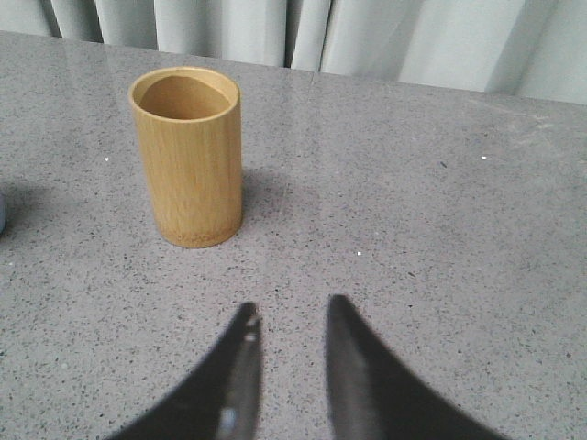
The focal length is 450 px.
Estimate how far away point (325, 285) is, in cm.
37.0
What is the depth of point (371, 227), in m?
0.42
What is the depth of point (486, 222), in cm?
44.1
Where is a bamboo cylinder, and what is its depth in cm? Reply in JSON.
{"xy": [186, 107], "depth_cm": 37.5}
